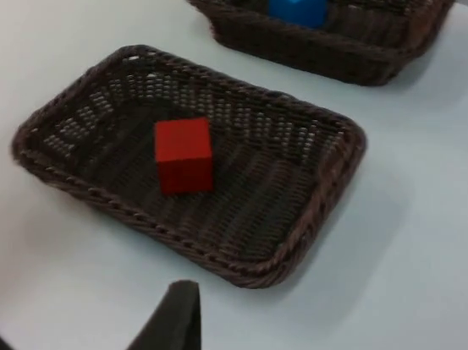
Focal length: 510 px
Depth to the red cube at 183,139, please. 47.0 centimetres
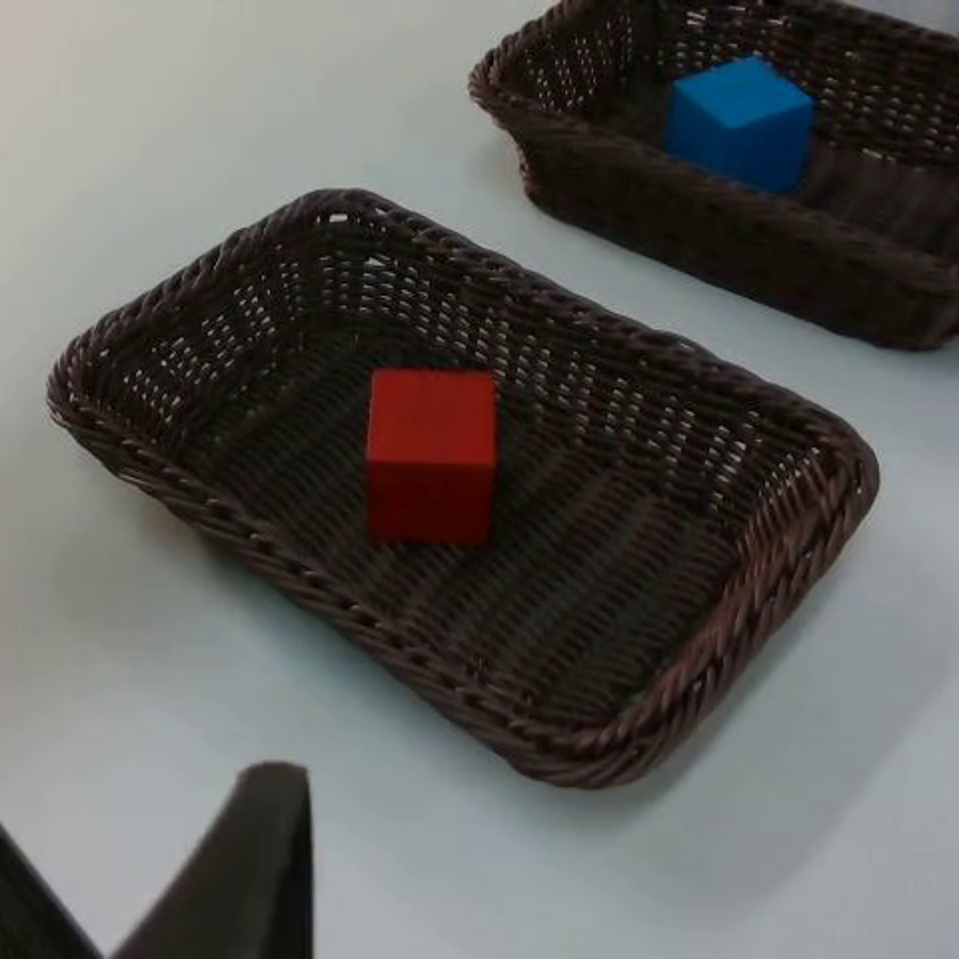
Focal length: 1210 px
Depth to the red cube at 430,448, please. 46.5 centimetres
